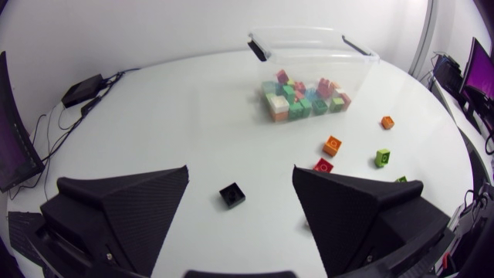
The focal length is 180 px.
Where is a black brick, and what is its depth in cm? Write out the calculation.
Location: (232, 195)
Opposite edges: (224, 200), (241, 190)
Span in pixels = sqrt((241 - 224)^2 + (200 - 190)^2) = 20 px
Physical span: about 3.2 cm
Distance from the camera = focal length * physical span / span in pixels = 180 * 3.2 / 20 = 28.8 cm
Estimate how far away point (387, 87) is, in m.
0.506
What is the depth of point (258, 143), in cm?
36.3
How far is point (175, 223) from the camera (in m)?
0.251
